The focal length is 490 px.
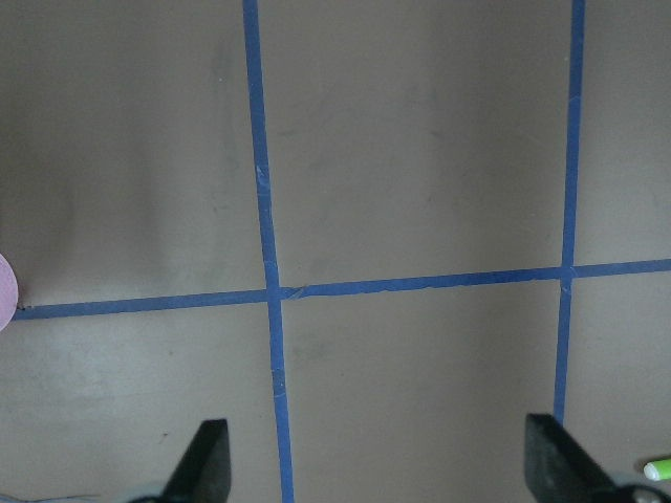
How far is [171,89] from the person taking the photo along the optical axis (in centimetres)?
33.6

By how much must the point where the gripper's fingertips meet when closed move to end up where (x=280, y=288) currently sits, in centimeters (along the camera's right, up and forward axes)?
(-5.6, 2.9, 21.3)

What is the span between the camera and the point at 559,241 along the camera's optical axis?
0.388m

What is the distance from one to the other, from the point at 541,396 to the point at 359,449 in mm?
162

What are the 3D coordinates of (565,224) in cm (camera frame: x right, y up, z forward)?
(18.0, 2.1, 38.6)

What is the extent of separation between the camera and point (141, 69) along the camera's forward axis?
1.088 feet

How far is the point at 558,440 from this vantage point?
0.414 ft

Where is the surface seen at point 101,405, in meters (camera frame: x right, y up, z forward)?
(-0.184, -0.119, 0.378)

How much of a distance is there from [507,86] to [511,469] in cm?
32.3

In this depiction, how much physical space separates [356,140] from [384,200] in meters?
0.049

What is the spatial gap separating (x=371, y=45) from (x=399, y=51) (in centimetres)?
2.1

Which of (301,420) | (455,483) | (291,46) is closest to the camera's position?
(291,46)

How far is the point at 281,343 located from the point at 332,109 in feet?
0.595

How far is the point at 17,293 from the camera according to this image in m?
0.352

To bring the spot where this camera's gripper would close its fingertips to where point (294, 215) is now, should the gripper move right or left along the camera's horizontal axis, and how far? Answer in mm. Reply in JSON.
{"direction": "left", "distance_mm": 44}

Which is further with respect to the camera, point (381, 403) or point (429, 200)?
point (381, 403)

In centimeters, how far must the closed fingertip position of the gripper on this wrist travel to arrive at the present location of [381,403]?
25.3

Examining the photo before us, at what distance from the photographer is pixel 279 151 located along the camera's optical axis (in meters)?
0.352

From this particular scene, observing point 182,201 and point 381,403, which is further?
point 381,403

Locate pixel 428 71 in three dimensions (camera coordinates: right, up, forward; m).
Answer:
(0.065, 0.130, 0.351)

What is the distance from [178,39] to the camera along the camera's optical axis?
330mm

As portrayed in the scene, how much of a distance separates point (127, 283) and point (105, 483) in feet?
0.557

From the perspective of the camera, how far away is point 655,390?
0.426 metres

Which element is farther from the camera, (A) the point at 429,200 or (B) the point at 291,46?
(A) the point at 429,200

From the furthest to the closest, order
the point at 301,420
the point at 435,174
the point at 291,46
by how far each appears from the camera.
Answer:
the point at 301,420 > the point at 435,174 > the point at 291,46

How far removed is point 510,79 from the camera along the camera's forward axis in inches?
14.10

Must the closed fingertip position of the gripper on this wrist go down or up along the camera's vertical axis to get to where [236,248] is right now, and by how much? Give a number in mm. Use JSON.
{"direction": "up", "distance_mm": 60}
